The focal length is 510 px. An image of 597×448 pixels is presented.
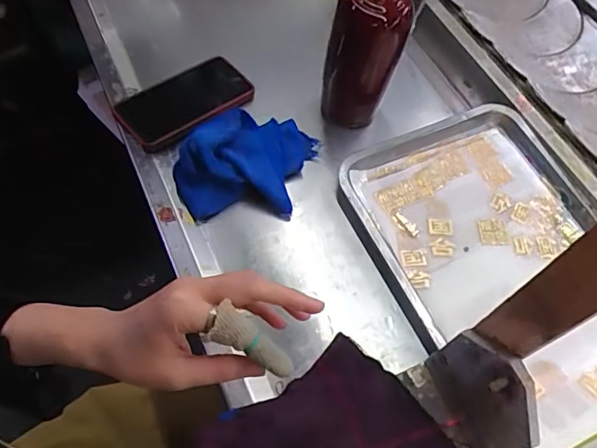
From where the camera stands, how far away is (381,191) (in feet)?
1.96

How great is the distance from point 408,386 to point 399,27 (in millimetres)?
372

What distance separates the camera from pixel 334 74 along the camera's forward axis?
62.3 centimetres

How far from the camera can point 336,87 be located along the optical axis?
2.070 ft

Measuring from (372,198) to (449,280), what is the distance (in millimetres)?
126

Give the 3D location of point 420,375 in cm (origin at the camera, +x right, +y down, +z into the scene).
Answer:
(11.8, 14.6, 49.1)

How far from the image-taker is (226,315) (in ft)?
1.13

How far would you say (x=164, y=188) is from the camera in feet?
1.89

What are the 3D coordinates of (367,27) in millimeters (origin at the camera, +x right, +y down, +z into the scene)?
(74, -209, 544)

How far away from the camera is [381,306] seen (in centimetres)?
53.8

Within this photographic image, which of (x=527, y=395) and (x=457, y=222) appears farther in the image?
(x=457, y=222)

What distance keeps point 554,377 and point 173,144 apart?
48.1 cm

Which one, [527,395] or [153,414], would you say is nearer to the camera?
[527,395]

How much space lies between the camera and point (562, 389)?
1.618 feet

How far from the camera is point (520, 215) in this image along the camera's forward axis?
0.59 metres

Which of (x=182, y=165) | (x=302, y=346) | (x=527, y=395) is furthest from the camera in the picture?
(x=182, y=165)

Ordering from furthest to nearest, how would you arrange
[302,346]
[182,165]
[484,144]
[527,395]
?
[484,144]
[182,165]
[302,346]
[527,395]

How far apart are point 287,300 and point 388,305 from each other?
206 mm

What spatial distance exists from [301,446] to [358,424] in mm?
55

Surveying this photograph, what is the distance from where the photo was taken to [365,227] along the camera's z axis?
0.57 meters

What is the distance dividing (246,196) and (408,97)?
371 mm

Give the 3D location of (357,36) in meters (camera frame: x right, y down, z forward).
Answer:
(0.066, -0.209, 0.567)
